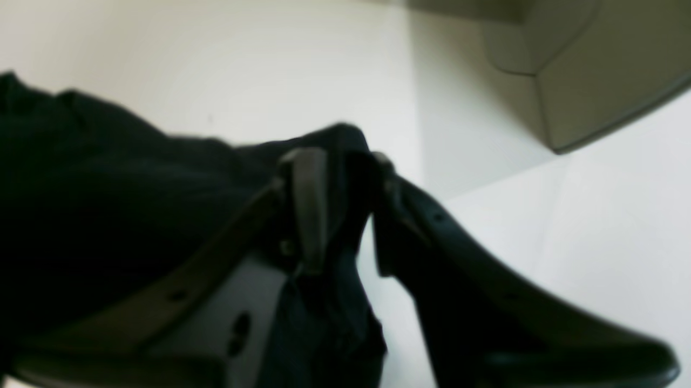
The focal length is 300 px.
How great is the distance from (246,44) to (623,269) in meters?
0.454

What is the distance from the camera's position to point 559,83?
32.8 cm

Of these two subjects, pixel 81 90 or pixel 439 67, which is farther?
pixel 439 67

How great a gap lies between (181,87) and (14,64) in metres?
0.135

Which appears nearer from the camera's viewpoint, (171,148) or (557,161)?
(171,148)

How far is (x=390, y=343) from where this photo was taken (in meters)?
0.239

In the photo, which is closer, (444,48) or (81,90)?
(81,90)

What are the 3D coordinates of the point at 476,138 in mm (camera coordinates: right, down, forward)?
(140, -60, 319)

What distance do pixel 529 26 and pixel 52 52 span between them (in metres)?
0.510

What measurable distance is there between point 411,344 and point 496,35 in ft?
1.235

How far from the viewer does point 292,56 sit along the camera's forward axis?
30.4 cm

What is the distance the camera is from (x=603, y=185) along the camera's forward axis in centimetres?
33.6

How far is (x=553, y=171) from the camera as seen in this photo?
327mm

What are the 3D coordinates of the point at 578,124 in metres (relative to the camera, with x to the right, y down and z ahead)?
(0.241, -0.073, 0.305)

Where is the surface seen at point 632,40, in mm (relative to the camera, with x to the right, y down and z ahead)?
(252, -136, 256)

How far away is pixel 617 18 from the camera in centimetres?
26.9

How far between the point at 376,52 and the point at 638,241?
358mm

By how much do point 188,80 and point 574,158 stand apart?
1.378 ft

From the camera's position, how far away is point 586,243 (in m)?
0.307

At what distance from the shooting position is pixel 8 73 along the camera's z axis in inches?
9.51

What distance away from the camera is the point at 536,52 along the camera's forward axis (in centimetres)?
36.0
